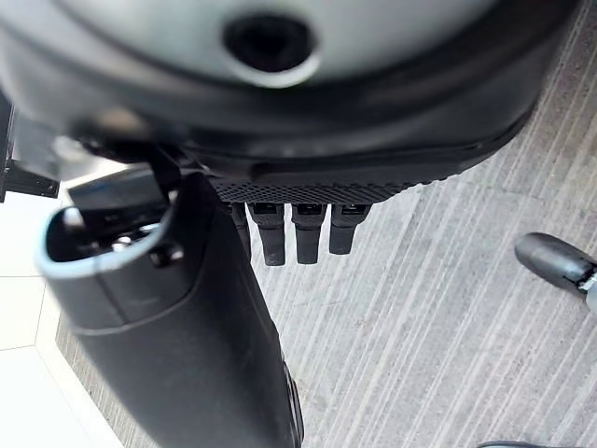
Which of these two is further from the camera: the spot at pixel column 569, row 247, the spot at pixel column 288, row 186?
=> spot at pixel column 569, row 247
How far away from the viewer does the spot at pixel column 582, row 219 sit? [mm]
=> 466
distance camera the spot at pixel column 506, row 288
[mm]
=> 520
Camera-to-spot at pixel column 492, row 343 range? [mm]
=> 532
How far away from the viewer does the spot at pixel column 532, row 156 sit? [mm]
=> 497
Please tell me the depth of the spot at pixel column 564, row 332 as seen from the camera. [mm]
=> 481
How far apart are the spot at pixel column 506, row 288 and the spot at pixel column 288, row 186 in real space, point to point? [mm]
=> 594
